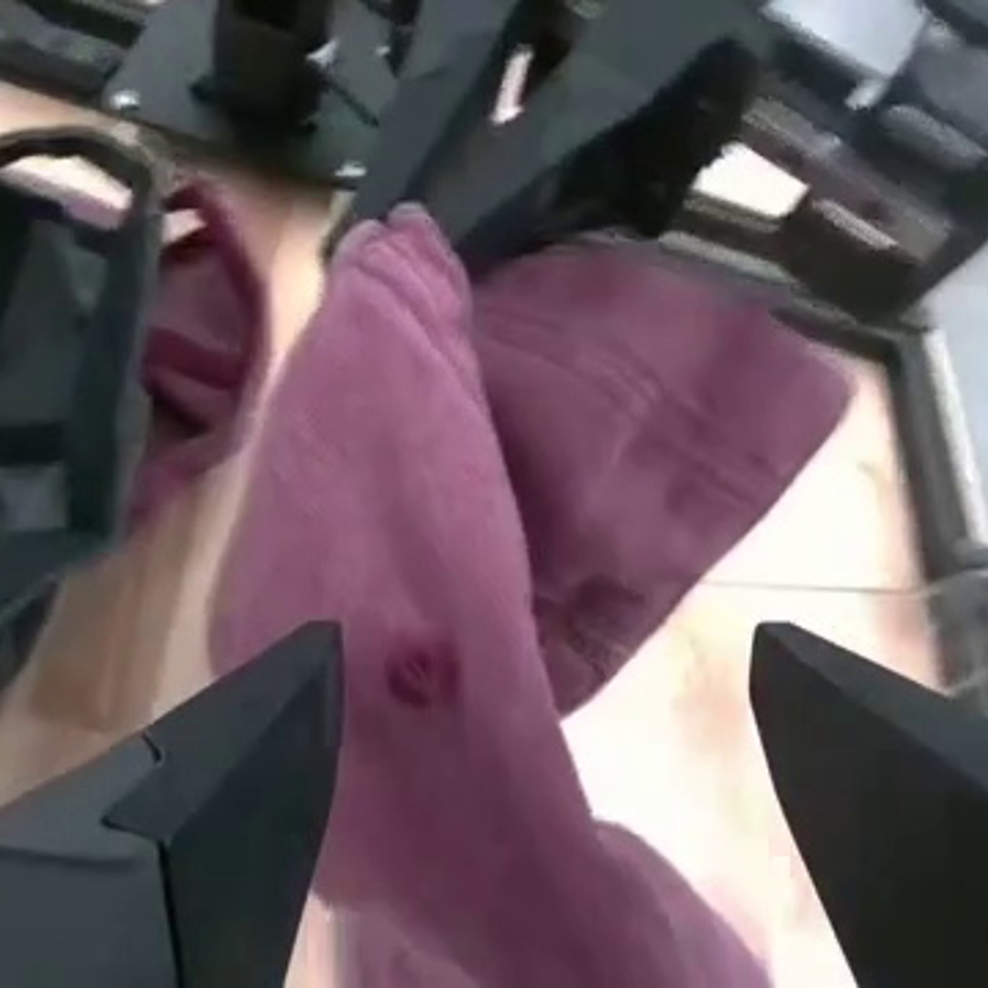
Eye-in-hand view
offset from gripper axis to the maroon hat at (489,522) (centimeters; positive means right and down) = -0.7, -1.4
the maroon hat at (489,522) approach-axis distance ahead of gripper (centimeters) = 0.7
